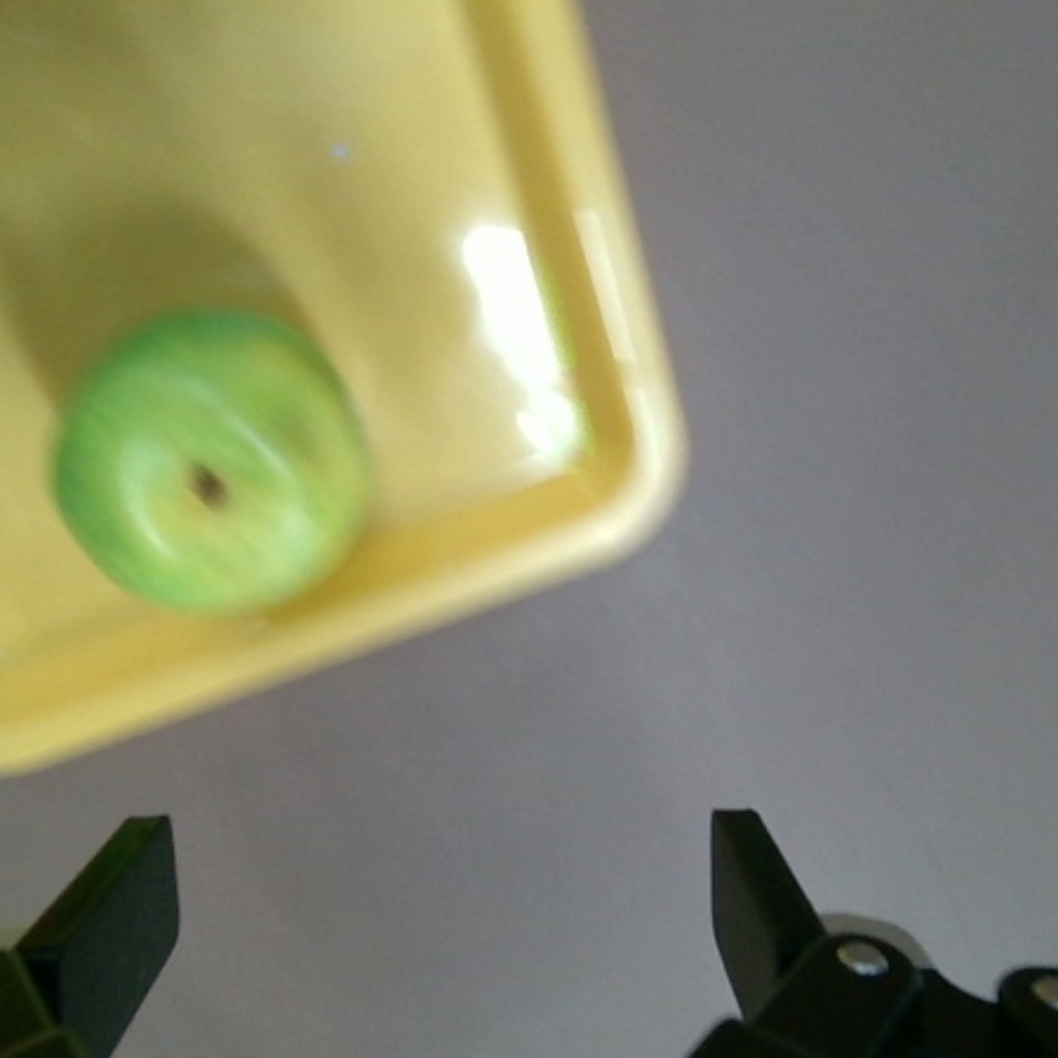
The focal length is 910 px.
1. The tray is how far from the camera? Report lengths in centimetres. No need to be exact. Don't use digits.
twenty-seven centimetres
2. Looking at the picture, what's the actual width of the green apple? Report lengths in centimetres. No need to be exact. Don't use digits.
seven centimetres
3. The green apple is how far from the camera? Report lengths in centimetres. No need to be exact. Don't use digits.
twenty-two centimetres
